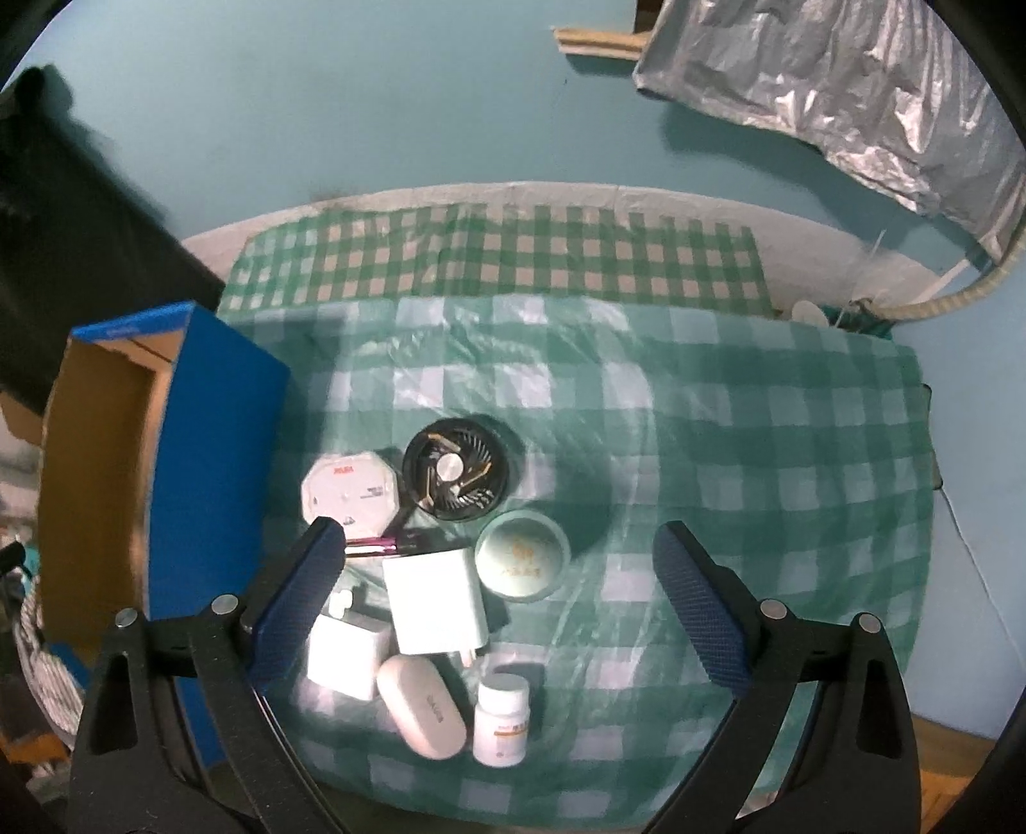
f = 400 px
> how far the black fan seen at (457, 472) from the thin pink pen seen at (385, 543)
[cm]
Looks like 6.1 cm.
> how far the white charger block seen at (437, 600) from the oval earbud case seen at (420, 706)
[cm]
Looks like 6.9 cm.
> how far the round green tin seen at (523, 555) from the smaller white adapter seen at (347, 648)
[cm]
Looks like 13.2 cm.
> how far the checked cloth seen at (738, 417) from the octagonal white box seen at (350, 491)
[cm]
Looks like 25.6 cm.
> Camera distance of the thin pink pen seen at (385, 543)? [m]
Estimated at 0.216 m.
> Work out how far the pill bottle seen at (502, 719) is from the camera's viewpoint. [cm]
The camera is 17.4 cm from the pill bottle seen at (502, 719).
